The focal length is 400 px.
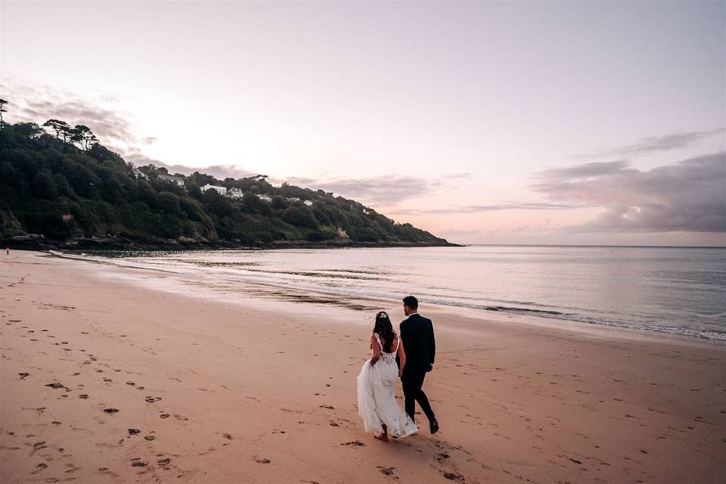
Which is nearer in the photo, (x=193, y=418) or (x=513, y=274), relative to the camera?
(x=193, y=418)

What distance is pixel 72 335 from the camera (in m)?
9.76

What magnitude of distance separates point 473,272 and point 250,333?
1726 inches

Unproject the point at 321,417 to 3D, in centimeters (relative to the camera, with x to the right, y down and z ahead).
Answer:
(-63, 269, 610)

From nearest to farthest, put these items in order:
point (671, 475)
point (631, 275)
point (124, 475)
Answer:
point (124, 475)
point (671, 475)
point (631, 275)

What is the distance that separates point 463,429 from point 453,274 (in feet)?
145

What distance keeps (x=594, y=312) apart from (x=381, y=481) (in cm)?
2118

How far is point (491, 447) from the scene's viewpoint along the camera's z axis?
18.5 ft

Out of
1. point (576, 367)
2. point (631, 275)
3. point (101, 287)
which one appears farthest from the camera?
point (631, 275)

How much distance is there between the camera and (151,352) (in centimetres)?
904

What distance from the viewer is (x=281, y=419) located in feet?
19.2

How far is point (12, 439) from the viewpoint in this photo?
4457 millimetres

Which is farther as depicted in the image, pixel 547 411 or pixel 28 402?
pixel 547 411

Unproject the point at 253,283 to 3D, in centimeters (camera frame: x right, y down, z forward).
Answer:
(-853, 322, 3108)

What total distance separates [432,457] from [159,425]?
11.7ft

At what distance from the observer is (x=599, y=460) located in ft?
18.2

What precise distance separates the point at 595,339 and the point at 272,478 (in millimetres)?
13452

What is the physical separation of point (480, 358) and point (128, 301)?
1500 cm

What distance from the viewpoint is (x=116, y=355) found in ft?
27.6

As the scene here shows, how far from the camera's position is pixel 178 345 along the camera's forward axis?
998 centimetres

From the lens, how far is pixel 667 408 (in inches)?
306

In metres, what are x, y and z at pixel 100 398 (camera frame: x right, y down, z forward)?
(-3.87, 2.30, 5.87)

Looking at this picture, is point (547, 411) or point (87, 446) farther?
point (547, 411)
